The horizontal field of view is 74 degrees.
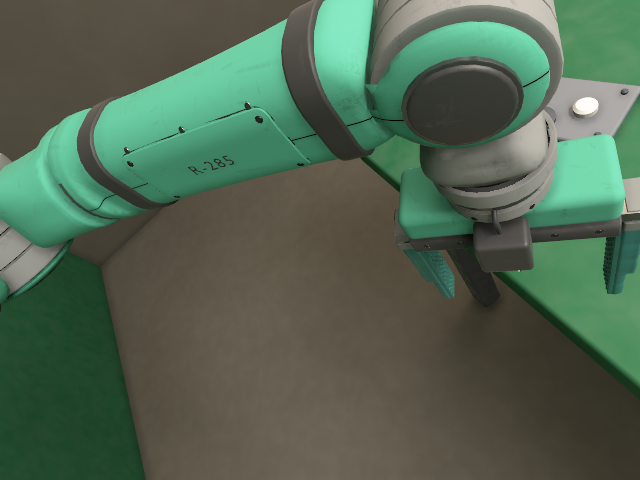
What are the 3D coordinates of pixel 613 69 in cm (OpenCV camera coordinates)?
(39.1, -22.7, 56.3)

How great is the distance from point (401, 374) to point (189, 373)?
0.874 metres

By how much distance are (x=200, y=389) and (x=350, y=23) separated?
5.398 feet

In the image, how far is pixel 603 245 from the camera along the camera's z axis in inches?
18.50

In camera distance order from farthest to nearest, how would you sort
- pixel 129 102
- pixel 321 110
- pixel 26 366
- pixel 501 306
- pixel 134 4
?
pixel 134 4 → pixel 26 366 → pixel 501 306 → pixel 129 102 → pixel 321 110

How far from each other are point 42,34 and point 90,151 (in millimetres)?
1802

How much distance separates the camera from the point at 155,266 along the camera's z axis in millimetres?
2109

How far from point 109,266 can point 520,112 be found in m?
2.478

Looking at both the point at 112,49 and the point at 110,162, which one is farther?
the point at 112,49

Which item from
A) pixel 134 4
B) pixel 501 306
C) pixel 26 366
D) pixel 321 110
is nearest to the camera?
pixel 321 110

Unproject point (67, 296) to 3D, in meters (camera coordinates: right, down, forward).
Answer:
(-1.157, 0.259, 1.937)

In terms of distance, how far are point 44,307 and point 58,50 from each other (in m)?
1.044

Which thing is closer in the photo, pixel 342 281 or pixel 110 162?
pixel 110 162

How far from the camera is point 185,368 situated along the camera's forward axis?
1.700 metres

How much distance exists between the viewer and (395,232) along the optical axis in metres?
0.328

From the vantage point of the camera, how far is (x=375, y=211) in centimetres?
160.1

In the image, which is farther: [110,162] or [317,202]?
[317,202]

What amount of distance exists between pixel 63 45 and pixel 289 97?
1922 mm

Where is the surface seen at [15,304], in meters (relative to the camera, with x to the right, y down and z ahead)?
(-1.189, 0.252, 1.650)

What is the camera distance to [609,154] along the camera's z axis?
0.240 meters

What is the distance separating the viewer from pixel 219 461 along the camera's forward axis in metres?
1.432

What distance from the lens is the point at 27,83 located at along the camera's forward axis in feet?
5.546

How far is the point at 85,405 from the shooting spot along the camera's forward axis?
156.7 cm
